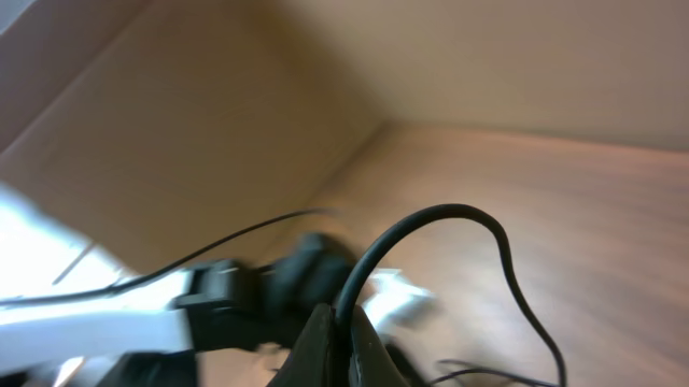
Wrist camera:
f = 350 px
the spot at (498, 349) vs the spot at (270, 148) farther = the spot at (270, 148)
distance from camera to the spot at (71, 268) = 212.7 centimetres
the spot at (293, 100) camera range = 91.4 centimetres
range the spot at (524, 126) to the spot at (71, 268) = 256.2 centimetres
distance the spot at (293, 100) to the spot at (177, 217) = 42.3 centimetres
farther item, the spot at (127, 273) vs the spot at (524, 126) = the spot at (127, 273)
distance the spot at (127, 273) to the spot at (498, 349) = 86.1 centimetres
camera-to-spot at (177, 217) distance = 88.2 centimetres
